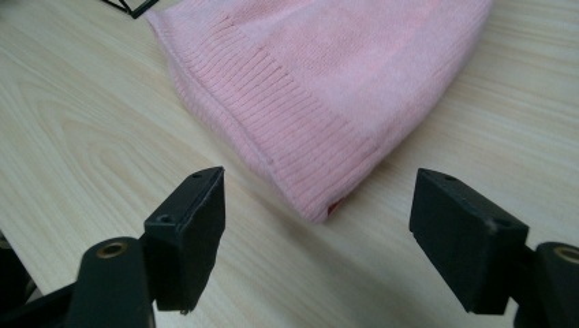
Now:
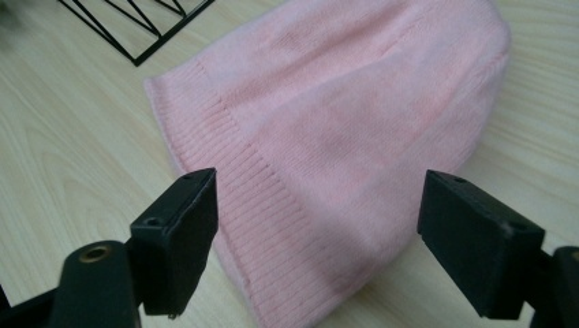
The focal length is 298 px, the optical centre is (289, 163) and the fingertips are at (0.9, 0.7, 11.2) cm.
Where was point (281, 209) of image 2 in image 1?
[298, 103]
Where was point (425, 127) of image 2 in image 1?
[435, 10]
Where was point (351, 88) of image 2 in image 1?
out of view
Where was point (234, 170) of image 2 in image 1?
[246, 74]
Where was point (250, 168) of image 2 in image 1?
[263, 70]
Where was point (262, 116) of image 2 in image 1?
[272, 25]
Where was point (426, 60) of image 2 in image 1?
out of view
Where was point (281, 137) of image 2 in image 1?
[293, 39]
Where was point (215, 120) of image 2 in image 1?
[223, 35]
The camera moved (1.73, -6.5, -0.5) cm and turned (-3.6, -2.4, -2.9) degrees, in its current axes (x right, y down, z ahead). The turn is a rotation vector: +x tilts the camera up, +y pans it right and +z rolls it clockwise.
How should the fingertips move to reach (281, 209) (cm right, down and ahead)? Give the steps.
Same point in image 1: (298, 103)
Lens distortion: small
With the camera's turn undone = (298, 103) rotated by (3.6, 2.4, 2.9) degrees = (314, 84)
Parallax in y = 84 - 209 = -125 px
Pixels from centre = 84 - 163 = -79 px
Depth = (focal length * move down - pixels from centre * move ahead) / parallax = (298 * (-6.5) - (-79) * (-0.5)) / (-125) = (-1937 - 39.5) / (-125) = -1976.5 / (-125) = 15.8 cm
Right of the camera = (x - centre x) * depth / focal length = (281 - 289) * 15.8 / 298 = -0.4 cm
Down from the camera = (y - centre y) * depth / focal length = (209 - 163) * 15.8 / 298 = 2.4 cm
From the fingertips = (right, down, depth) - fingertips = (-0.4, 2.4, 15.8) - (0.9, 0.7, 11.2) = (-1.3, 1.7, 4.6) cm
Between the fingers? no
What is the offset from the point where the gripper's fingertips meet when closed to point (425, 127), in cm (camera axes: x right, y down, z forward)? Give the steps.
Same point in image 1: (435, 10)
Lens distortion: small
With the camera's turn undone = (435, 10) rotated by (3.6, 2.4, 2.9) degrees = (465, -10)
Parallax in y = -10 - 127 = -137 px
Pixels from centre = -10 - 163 = -173 px
Depth = (focal length * move down - pixels from centre * move ahead) / parallax = (298 * (-6.5) - (-173) * (-0.5)) / (-137) = (-1937 - 86.5) / (-137) = -2023.5 / (-137) = 14.8 cm
Right of the camera = (x - centre x) * depth / focal length = (425 - 289) * 14.8 / 298 = 6.8 cm
Down from the camera = (y - centre y) * depth / focal length = (127 - 163) * 14.8 / 298 = -1.8 cm
From the fingertips = (right, down, depth) - fingertips = (6.8, -1.8, 14.8) - (0.9, 0.7, 11.2) = (5.9, -2.5, 3.6) cm
Between the fingers? no
